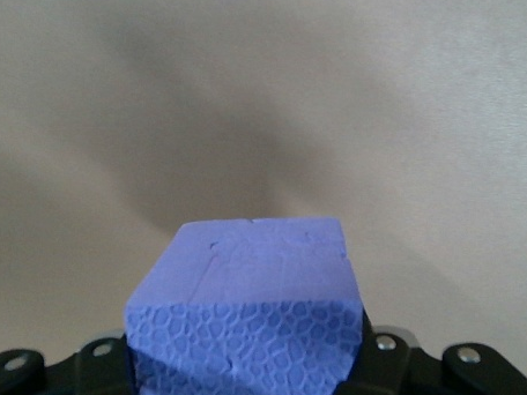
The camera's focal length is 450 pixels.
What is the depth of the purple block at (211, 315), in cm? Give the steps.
True size ≈ 5.7 cm
Endpoints: (125, 315), (361, 315)
Size in pixels = 361 - 125 = 236 px
Depth = focal length · true size / size in pixels = 450 · 5.7 / 236 = 10.9 cm
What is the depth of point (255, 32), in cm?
22.6
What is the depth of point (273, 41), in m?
0.225
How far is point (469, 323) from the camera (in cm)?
23.6
